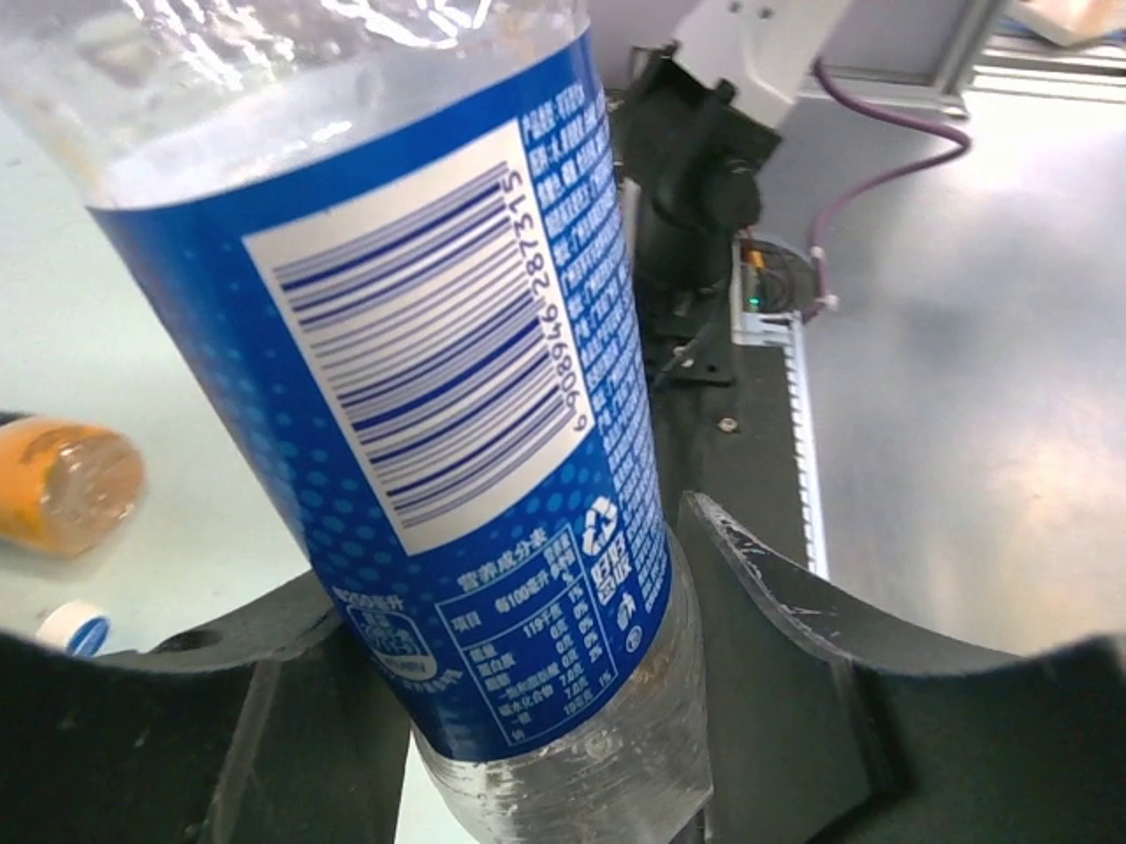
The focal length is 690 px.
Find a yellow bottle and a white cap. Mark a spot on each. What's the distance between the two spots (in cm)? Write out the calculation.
Yellow bottle: at (73, 479), depth ≈ 34.2 cm
White cap: at (76, 628), depth ≈ 32.3 cm
Gap across the image ≈ 7.1 cm
Depth gap = 34.2 - 32.3 = 1.9 cm
Straight-line distance = sqrt(gap across the image^2 + depth gap^2) = sqrt(7.1^2 + 1.9^2) = 7.3 cm
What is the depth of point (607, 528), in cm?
8.6
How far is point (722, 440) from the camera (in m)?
0.42
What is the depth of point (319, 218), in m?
0.06
